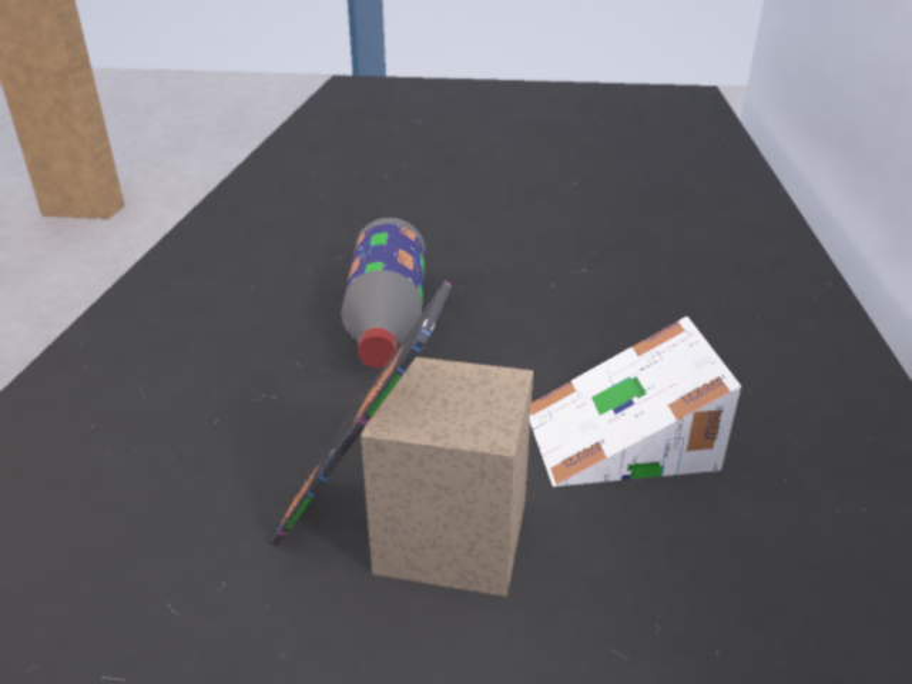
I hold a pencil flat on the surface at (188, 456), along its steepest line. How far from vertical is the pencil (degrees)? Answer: 90 degrees.
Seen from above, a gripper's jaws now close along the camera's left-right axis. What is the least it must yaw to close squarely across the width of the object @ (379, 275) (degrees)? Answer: 1 degree.
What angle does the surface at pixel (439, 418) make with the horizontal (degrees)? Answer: 0 degrees.
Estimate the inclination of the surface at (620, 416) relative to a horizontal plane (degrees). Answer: 31 degrees.
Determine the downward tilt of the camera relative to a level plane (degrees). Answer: 32 degrees.
